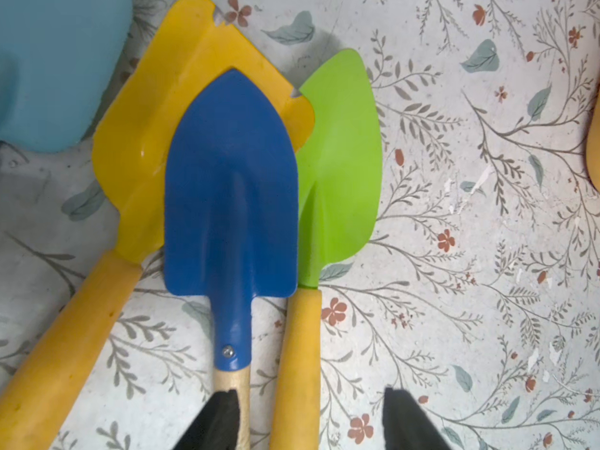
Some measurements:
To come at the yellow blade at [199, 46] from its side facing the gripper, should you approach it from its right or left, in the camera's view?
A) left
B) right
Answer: B
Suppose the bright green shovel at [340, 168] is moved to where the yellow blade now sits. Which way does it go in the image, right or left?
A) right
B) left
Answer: B
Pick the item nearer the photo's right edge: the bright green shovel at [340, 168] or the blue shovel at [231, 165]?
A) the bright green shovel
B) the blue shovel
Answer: A
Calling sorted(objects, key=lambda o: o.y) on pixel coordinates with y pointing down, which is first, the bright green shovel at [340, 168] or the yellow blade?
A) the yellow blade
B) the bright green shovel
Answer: A
